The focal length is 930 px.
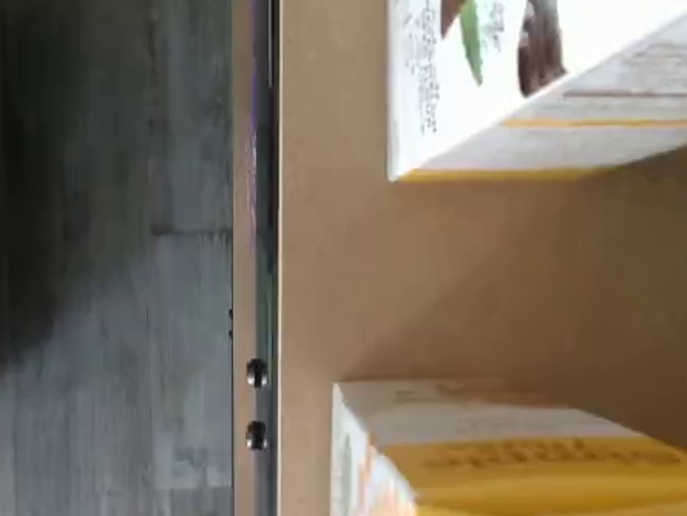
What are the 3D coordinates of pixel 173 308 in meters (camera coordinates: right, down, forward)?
(-0.180, 0.053, 0.976)

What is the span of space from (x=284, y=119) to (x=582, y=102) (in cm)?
11.9

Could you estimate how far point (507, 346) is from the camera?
25.9 centimetres

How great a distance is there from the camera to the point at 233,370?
92.7cm

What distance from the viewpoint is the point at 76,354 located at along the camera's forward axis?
3.153 ft

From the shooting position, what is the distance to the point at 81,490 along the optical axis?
3.140 ft

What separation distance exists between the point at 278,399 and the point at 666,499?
14.4cm

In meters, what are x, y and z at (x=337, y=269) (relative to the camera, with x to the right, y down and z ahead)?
(-0.002, 0.003, 0.253)

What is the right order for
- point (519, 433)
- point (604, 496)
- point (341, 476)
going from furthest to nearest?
point (341, 476) > point (519, 433) > point (604, 496)

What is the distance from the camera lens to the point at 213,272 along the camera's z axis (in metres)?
0.983

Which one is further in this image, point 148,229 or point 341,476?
point 148,229

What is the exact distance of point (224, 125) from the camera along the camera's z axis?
99.0 centimetres

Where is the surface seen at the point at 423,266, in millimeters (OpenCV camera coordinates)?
(22, 2, 257)

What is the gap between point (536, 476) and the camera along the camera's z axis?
12.8cm

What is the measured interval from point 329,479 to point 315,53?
11.5 centimetres

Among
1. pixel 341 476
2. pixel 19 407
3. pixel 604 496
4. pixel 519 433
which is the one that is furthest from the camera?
pixel 19 407

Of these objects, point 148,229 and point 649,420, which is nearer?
point 649,420

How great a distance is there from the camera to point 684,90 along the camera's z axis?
137 millimetres

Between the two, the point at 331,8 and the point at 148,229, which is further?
the point at 148,229

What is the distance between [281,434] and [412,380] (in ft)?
0.127

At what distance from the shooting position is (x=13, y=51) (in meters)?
0.962

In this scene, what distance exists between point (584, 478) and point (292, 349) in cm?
13.2

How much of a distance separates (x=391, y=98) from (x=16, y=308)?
0.794 metres
